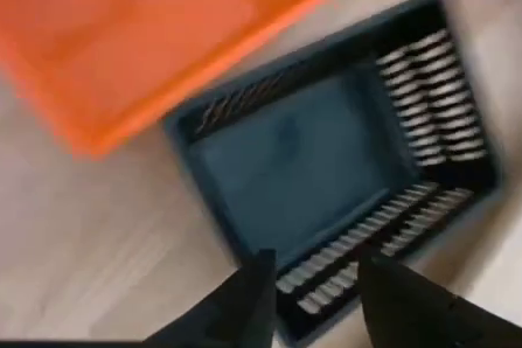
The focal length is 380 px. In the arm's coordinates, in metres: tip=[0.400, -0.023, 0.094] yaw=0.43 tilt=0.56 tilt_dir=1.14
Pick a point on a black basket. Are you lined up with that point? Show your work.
Black basket: pixel (336, 151)
Spot straight below the gripper: (223, 233)
Offset right in the image ~ 0.067 m
Offset up in the image ~ 0.045 m
Image right, in the arm's axes = (cos(yaw), sin(yaw)) = (cos(0.43), sin(0.43)) = (0.909, 0.417)
Image up, in the arm's axes = (-sin(yaw), cos(yaw)) = (-0.417, 0.909)
Move = offset right * image right + offset up * image up = 0.067 * (0.909, 0.417) + 0.045 * (-0.417, 0.909) = (0.042, 0.069) m
New position = tip + move = (0.400, -0.023) + (0.042, 0.069) = (0.442, 0.046) m
Length of the move = sqrt(0.042**2 + 0.069**2) = 0.081 m
Lined up (within 0.02 m)? 0.081 >= 0.02, so no
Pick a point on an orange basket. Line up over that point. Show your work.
Orange basket: pixel (108, 50)
Spot straight below the gripper: (223, 233)
Offset right in the image ~ -0.054 m
Offset up in the image ~ 0.083 m
Image right, in the arm's axes = (cos(yaw), sin(yaw)) = (cos(0.43), sin(0.43)) = (0.909, 0.417)
Image up, in the arm's axes = (-sin(yaw), cos(yaw)) = (-0.417, 0.909)
Move = offset right * image right + offset up * image up = -0.054 * (0.909, 0.417) + 0.083 * (-0.417, 0.909) = (-0.084, 0.053) m
New position = tip + move = (0.400, -0.023) + (-0.084, 0.053) = (0.316, 0.030) m
Length of the move = sqrt((-0.084)**2 + 0.053**2) = 0.099 m
Already lined up (within 0.02 m)? 0.099 >= 0.02, so no
